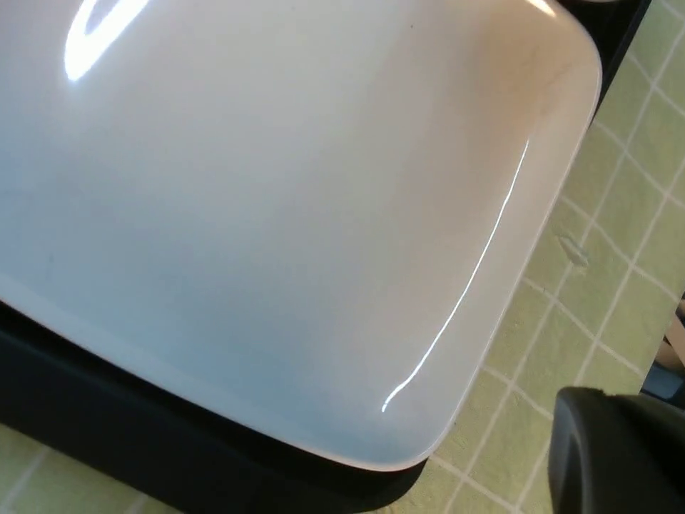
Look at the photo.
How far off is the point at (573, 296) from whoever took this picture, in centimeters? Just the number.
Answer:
32.1
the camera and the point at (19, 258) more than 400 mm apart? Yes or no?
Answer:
No
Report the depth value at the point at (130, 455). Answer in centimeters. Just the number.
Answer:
22.8
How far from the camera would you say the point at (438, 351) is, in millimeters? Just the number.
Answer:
282
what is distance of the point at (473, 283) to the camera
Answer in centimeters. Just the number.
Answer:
29.2
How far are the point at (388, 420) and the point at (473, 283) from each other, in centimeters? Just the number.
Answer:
7.4
